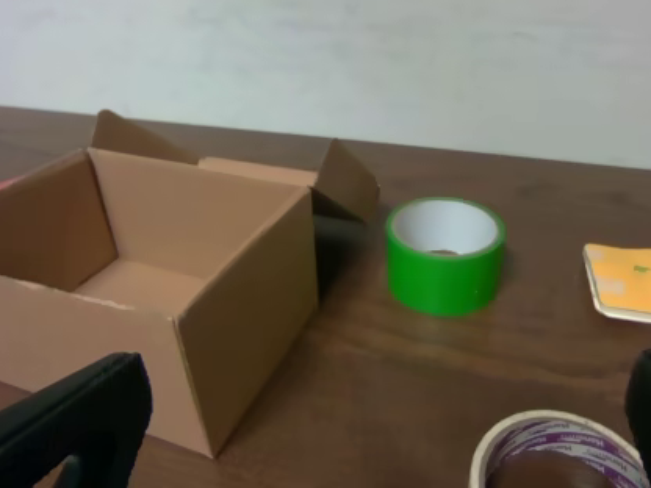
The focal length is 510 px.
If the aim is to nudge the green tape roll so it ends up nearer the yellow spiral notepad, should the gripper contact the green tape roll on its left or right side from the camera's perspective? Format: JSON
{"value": "left"}

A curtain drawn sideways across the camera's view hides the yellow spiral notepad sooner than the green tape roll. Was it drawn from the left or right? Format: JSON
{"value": "right"}

